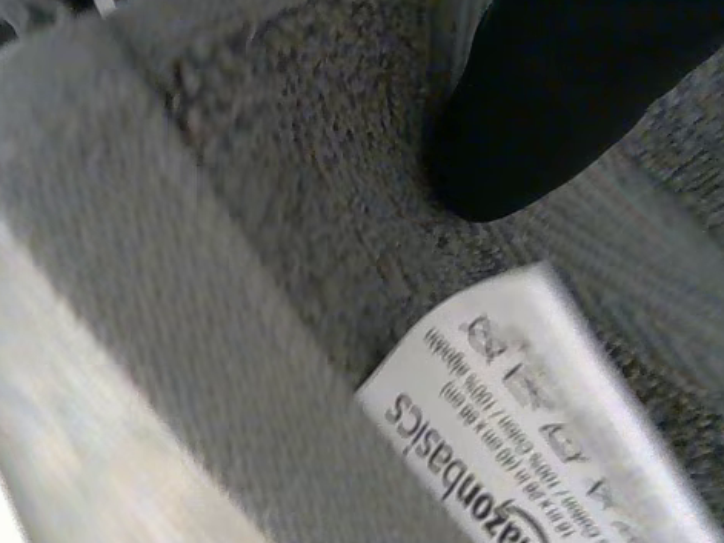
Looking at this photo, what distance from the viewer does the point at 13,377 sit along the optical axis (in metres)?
0.719

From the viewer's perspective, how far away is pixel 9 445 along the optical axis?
2.196ft

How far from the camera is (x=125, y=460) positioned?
60.7cm

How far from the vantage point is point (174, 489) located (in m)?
0.573

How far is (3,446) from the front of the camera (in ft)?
2.204

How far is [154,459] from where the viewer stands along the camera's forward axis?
596mm

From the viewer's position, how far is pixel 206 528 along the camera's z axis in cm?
54.4
